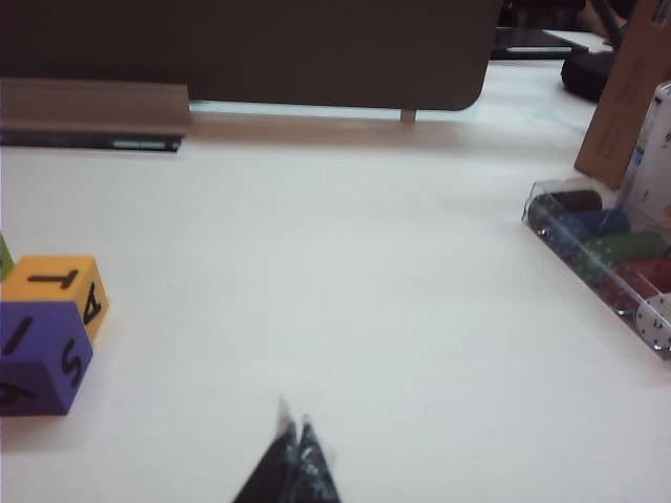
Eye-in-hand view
> Depth estimate for the spot at column 112, row 466, please. Measure in cm. Roughly is fine. Write numbers in words.
Twenty-eight centimetres
> Hey, which is nearer the camera, the spot at column 305, row 359 or the spot at column 104, row 467?
The spot at column 104, row 467
> Where along the depth axis is the spot at column 42, row 55, counting from the camera? Measure in cm. Roughly is fine. Write numbers in words.
Sixty-four centimetres
> Does the spot at column 395, row 370 or the spot at column 559, row 91 sit farther from the camera?
The spot at column 559, row 91
> What distance separates the spot at column 122, row 352 from the camera? Measure in cm. Roughly is fine. Write numbers in words.
Thirty-five centimetres
> In the actual world, the spot at column 104, row 467 is how far from the spot at column 305, row 359? Measure in cm. Roughly is fine. Write numbers in words.
Fourteen centimetres
